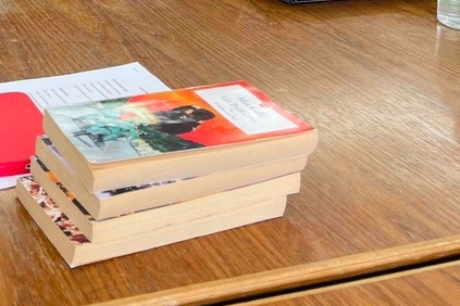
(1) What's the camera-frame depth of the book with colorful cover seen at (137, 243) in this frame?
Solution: about 1.21 m
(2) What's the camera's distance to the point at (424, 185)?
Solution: about 1.29 m
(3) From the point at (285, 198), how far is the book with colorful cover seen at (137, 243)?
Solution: about 0.15 m
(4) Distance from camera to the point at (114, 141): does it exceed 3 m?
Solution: no
